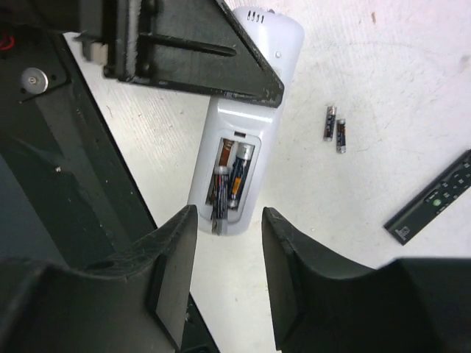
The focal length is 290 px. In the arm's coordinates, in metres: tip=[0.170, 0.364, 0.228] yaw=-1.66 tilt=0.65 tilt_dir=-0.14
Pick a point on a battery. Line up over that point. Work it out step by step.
Battery: pixel (241, 165)
Going straight down, the gripper lands at: (226, 193)
Offset right in the picture ≈ 0.008 m
Offset up in the picture ≈ 0.018 m
Picture right, in the arm's axes = (cos(yaw), sin(yaw)) = (cos(-1.66), sin(-1.66)) = (-0.089, -0.996)
Picture up, in the arm's axes = (-sin(yaw), cos(yaw)) = (0.996, -0.089)
Move = offset right * picture right + offset up * picture up = 0.008 * (-0.089, -0.996) + 0.018 * (0.996, -0.089) = (0.017, -0.010) m
New position = tip + move = (0.170, 0.364) + (0.017, -0.010) = (0.187, 0.354) m
Length of the move = sqrt(0.017^2 + (-0.010)^2) = 0.01972 m
Lined up already (within 0.02 m)? 0.01972 < 0.02, so yes
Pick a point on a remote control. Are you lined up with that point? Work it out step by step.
Remote control: pixel (445, 189)
Going straight down, the gripper lands at: (226, 193)
Offset right in the picture ≈ 0.291 m
Offset up in the picture ≈ -0.048 m
Picture right, in the arm's axes = (cos(yaw), sin(yaw)) = (cos(-1.66), sin(-1.66)) = (-0.089, -0.996)
Picture up, in the arm's axes = (-sin(yaw), cos(yaw)) = (0.996, -0.089)
Move = offset right * picture right + offset up * picture up = 0.291 * (-0.089, -0.996) + (-0.048) * (0.996, -0.089) = (-0.074, -0.286) m
New position = tip + move = (0.170, 0.364) + (-0.074, -0.286) = (0.096, 0.078) m
Length of the move = sqrt((-0.074)^2 + (-0.286)^2) = 0.295 m
Lined up (within 0.02 m)? 0.295 >= 0.02, so no
